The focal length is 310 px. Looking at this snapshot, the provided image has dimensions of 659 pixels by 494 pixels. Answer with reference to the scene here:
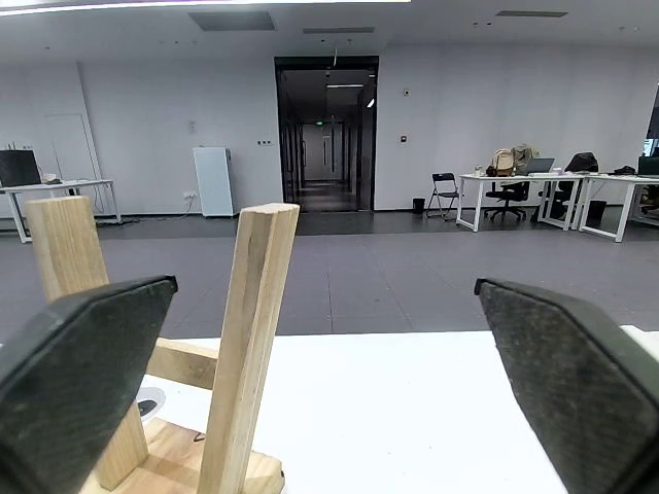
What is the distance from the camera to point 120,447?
24.3 centimetres

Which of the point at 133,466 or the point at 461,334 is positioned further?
the point at 461,334

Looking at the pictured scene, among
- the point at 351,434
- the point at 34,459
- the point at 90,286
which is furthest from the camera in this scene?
the point at 351,434

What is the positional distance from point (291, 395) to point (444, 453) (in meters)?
0.163

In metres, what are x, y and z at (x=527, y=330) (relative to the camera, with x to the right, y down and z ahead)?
(0.046, 0.015, 0.072)

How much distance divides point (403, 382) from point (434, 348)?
8.8 centimetres

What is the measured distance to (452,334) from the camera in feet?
1.512

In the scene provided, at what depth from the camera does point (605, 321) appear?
0.059m

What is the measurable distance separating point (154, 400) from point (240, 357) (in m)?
0.244

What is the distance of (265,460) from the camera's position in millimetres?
263

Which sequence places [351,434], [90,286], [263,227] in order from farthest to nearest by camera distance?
[351,434], [90,286], [263,227]

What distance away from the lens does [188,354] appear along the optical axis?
20.2cm

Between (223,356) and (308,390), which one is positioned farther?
(308,390)

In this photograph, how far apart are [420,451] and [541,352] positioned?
26.9 cm

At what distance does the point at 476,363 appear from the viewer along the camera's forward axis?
400 millimetres

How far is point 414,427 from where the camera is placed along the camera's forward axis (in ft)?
1.020

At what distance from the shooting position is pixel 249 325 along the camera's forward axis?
174 millimetres

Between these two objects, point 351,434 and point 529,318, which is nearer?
point 529,318

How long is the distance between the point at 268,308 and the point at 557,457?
14.9 cm

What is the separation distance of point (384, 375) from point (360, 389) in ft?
0.128

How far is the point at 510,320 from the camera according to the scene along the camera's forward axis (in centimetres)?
7.8

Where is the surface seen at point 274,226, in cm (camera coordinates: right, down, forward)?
(-2.7, -2.0, 16.1)

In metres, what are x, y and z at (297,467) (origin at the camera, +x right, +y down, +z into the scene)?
(-0.026, 0.177, 0.274)
